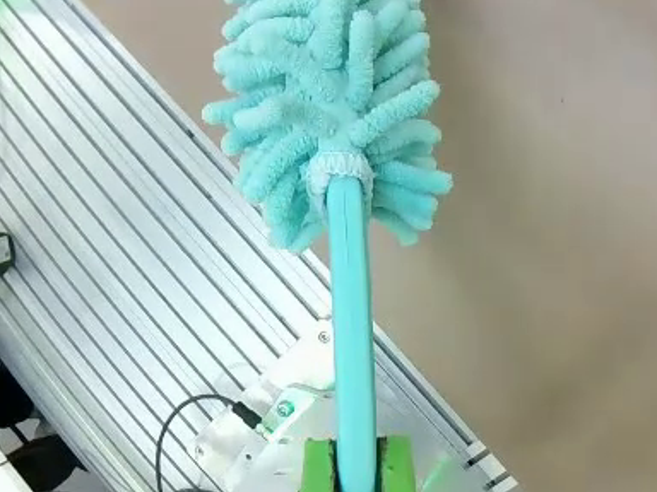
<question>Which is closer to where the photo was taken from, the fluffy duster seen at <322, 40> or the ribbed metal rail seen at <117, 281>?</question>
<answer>The fluffy duster</answer>
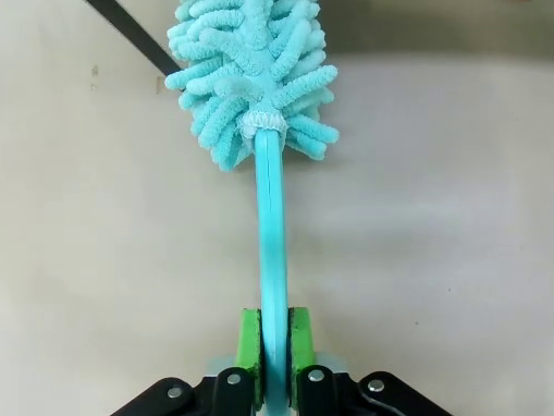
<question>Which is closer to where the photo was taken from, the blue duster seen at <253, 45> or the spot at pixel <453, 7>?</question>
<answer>The blue duster seen at <253, 45></answer>
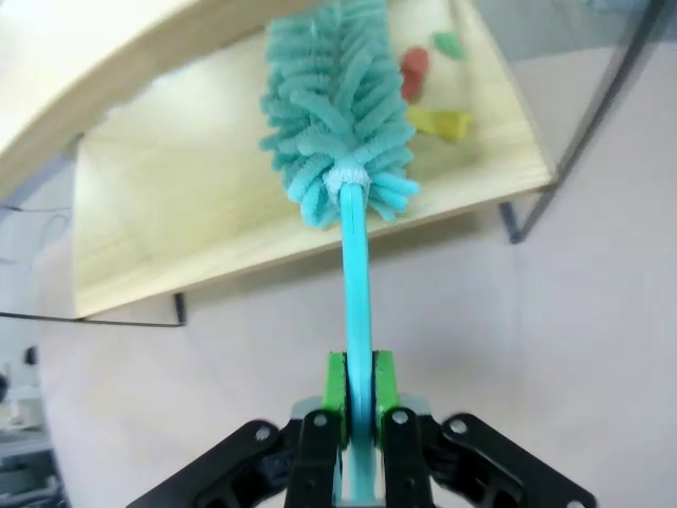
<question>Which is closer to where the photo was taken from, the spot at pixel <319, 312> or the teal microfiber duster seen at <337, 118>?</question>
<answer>The teal microfiber duster seen at <337, 118></answer>
